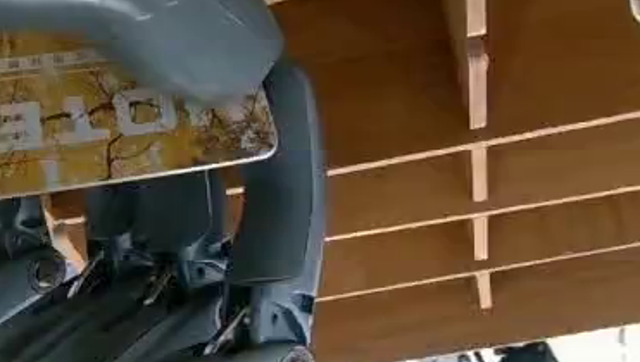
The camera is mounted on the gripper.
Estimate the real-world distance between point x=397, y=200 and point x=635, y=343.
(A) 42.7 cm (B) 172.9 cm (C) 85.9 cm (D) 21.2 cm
C
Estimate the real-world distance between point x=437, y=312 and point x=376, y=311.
2.1 cm
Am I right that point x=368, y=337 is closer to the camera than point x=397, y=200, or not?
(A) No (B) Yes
A
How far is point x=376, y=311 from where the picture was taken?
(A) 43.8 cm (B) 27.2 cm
B
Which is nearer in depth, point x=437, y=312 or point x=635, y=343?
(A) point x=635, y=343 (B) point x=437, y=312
B
